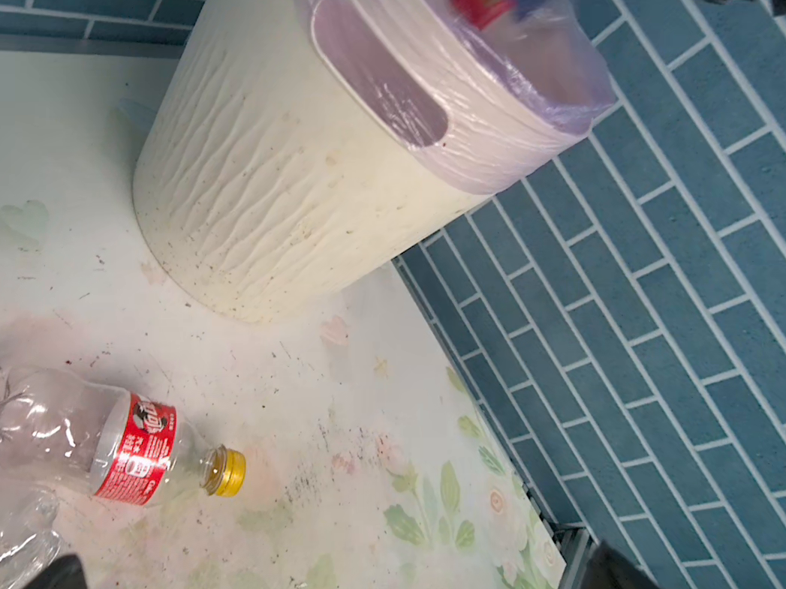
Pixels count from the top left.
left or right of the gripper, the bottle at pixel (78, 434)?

left

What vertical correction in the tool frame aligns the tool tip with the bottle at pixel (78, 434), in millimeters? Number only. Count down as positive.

+125

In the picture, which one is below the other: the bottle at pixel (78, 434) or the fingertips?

the fingertips

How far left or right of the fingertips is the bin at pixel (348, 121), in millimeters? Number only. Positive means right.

+13

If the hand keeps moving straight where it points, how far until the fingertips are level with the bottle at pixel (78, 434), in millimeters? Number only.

173

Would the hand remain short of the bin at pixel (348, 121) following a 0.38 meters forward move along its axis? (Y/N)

N

